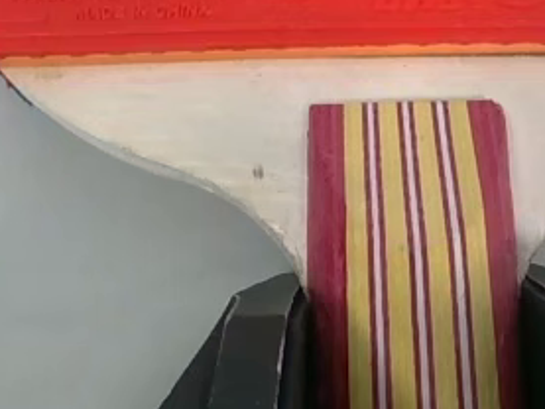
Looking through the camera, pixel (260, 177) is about 10 centimetres away.
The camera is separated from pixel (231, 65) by 10 centimetres.
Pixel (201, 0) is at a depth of 11 centimetres.
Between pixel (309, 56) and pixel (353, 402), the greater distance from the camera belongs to pixel (309, 56).
